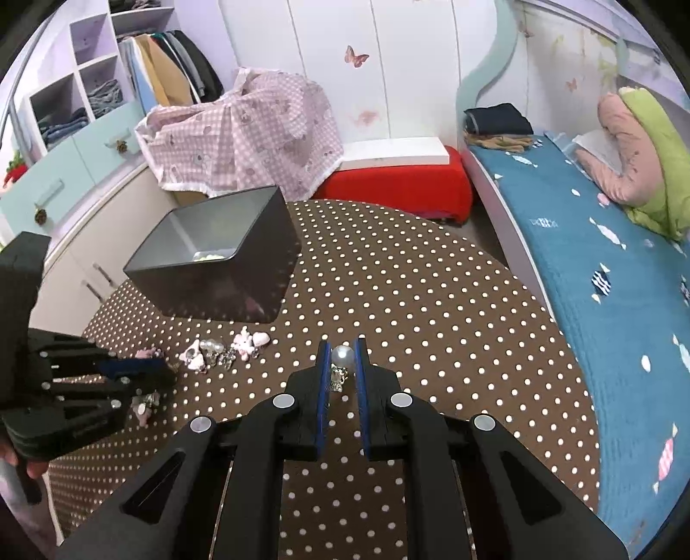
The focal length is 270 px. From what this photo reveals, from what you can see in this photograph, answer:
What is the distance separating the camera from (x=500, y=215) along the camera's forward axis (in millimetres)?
780

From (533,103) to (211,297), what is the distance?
1.717 meters

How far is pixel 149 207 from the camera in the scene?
0.808 meters

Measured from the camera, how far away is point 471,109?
0.984 metres

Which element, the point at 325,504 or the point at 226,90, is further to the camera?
the point at 226,90

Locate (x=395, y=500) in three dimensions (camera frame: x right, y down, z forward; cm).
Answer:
(2.9, 11.4, 10.6)

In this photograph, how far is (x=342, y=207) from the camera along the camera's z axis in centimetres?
29.4

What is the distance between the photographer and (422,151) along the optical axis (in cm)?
110.9

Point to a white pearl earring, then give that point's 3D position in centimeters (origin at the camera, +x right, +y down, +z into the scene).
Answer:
[343, 356], at (0.2, 3.3, 12.3)

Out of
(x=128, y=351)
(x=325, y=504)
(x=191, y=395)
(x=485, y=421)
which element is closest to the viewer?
(x=485, y=421)

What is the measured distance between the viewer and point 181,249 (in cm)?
26.9

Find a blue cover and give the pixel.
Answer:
(582, 259)

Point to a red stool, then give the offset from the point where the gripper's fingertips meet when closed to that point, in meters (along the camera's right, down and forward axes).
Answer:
(401, 185), offset (0.287, -0.508, 1.037)

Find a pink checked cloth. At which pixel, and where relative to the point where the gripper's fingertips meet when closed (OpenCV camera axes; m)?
(242, 134), offset (-0.298, -0.499, 0.547)

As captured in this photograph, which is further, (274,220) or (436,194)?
(436,194)

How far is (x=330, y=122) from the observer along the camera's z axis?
1.135m

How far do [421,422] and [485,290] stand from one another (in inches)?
5.98

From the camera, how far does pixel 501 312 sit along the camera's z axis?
0.167 m

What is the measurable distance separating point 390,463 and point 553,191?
106.4 centimetres

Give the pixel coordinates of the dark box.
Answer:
(216, 259)

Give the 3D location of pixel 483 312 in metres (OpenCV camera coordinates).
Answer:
(0.103, 0.019, 0.171)

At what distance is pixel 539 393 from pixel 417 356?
0.289 ft
